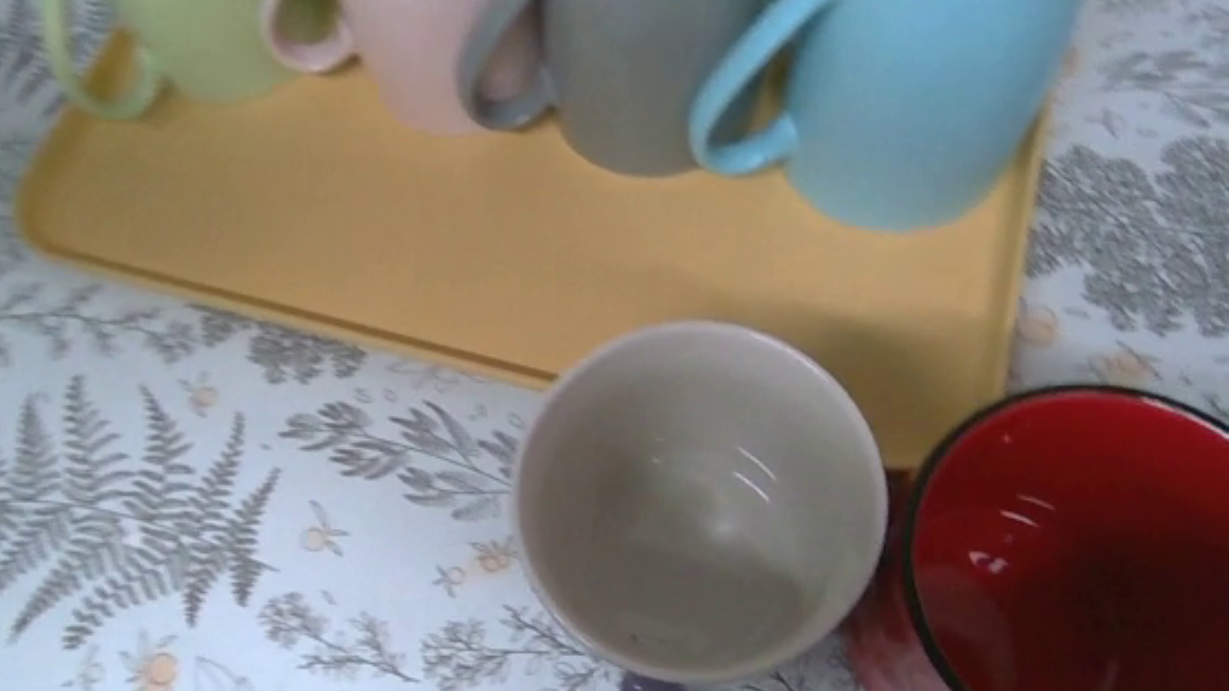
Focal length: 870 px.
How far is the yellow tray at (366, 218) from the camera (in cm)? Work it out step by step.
True size ~ 37.5 cm
Edges: (28, 239), (1019, 287)
Size in the image = sqrt((1019 - 28)**2 + (287 - 239)**2) = 992 px
Distance from the camera = focal length * true size / size in the image = 870 * 37.5 / 992 = 32.9 cm
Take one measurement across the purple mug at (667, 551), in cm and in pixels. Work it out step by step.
True size ~ 7.9 cm
Edges: (531, 424), (783, 660)
Size in the image = sqrt((783 - 531)**2 + (660 - 424)**2) = 345 px
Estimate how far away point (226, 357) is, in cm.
33.0
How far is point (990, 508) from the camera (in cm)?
25.1
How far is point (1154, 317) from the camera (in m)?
0.287
